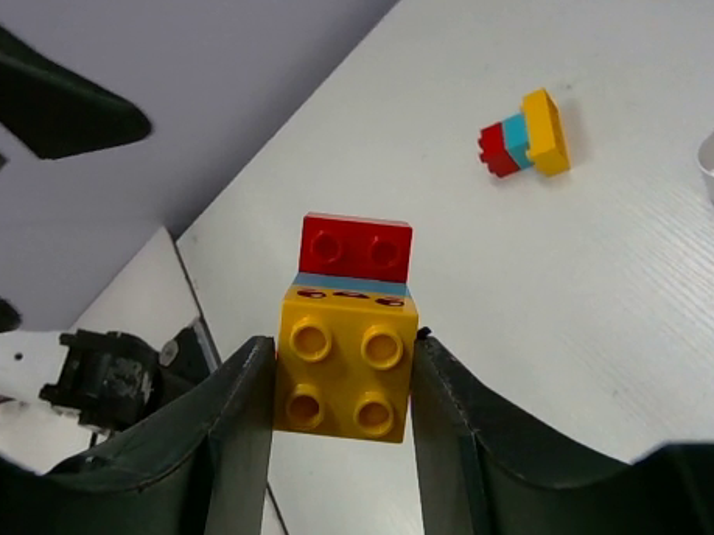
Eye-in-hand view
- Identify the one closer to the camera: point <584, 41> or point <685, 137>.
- point <685, 137>
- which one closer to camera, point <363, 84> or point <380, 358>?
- point <380, 358>
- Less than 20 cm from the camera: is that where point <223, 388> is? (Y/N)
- Y
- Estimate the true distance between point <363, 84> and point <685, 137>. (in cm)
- approximately 35.6 cm
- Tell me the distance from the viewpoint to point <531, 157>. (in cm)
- approximately 47.0 cm
